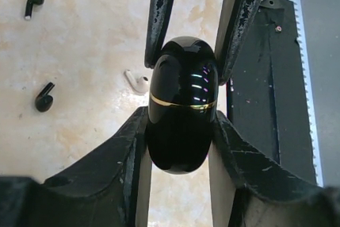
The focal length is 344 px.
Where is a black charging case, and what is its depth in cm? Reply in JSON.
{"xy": [180, 102], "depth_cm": 11.2}
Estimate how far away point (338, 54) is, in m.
0.522
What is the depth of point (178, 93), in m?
0.112
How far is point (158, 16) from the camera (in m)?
0.123
